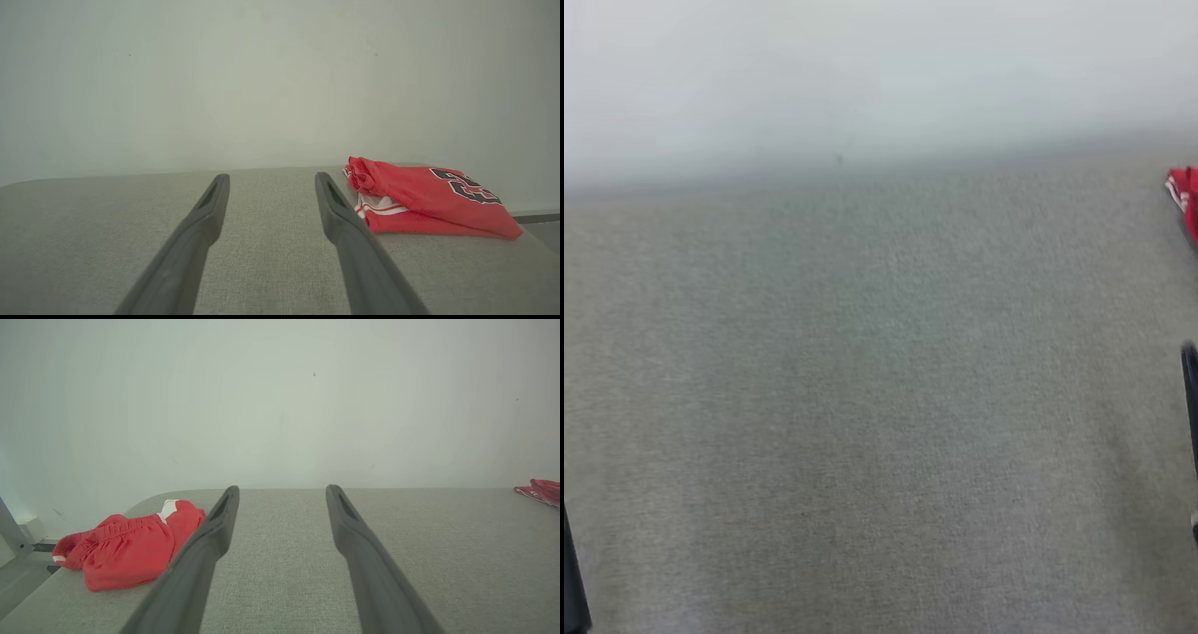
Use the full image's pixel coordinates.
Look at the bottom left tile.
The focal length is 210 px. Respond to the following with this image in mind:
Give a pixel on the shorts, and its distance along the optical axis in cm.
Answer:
(126, 550), 23.6 cm

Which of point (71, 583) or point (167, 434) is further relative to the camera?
point (167, 434)

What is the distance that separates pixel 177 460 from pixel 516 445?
100.0cm

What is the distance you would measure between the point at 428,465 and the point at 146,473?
0.844 meters

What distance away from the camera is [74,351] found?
50.8 centimetres

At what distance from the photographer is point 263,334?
0.494 metres

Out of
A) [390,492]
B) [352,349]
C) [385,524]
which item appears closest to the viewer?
[385,524]

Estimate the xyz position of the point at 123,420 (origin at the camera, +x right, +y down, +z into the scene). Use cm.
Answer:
(-43.6, -17.9, 57.6)

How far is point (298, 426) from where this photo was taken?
0.575 meters

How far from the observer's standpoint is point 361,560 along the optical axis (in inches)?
2.83

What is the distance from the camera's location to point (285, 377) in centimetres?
52.9

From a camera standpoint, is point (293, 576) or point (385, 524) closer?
point (293, 576)

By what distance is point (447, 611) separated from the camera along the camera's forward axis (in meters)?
0.207

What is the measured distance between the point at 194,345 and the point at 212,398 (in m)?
0.126

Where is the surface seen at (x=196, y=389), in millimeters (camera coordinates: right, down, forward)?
(-217, -249, 542)

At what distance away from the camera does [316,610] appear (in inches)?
8.45

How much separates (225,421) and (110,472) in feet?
1.327

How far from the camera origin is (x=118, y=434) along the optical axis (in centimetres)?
59.1
